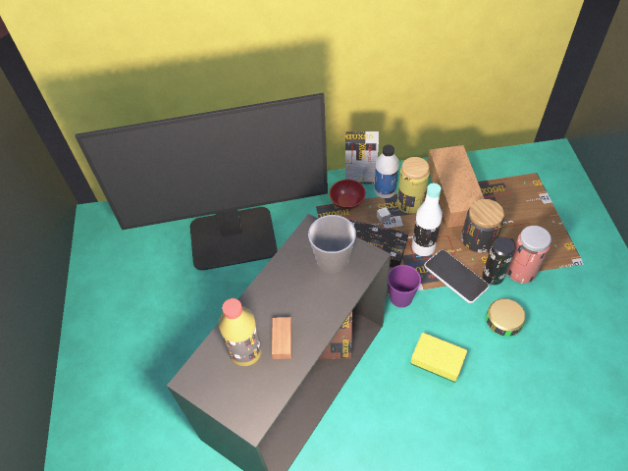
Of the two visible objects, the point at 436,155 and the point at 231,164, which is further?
the point at 436,155

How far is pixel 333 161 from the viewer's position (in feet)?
6.441

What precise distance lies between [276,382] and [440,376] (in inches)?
18.39

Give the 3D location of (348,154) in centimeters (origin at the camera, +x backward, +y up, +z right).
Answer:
(-159.5, 21.5, 9.3)

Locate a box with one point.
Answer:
[453,183]

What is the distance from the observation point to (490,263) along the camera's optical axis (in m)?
1.423

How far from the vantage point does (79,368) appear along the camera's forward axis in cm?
139.2

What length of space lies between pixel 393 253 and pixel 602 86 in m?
0.680

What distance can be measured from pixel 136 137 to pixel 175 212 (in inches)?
10.20

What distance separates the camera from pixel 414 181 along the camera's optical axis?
1.508 metres

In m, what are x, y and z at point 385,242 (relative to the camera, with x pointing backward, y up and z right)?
(-1.521, -0.018, 0.180)

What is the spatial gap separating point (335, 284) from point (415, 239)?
0.425m

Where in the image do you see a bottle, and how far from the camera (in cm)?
(428, 223), 142.5 cm

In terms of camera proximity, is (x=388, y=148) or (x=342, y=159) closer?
(x=388, y=148)

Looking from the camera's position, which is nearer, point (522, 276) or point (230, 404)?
point (230, 404)

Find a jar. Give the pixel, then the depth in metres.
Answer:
(529, 253), 1.375 metres

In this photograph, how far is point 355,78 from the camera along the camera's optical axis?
5.588 ft

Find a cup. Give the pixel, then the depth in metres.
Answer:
(332, 240), 1.178 metres

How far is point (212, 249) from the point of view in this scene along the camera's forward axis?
1564 mm

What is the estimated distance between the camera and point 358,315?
1.437 m

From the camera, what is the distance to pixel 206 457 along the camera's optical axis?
4.135 ft
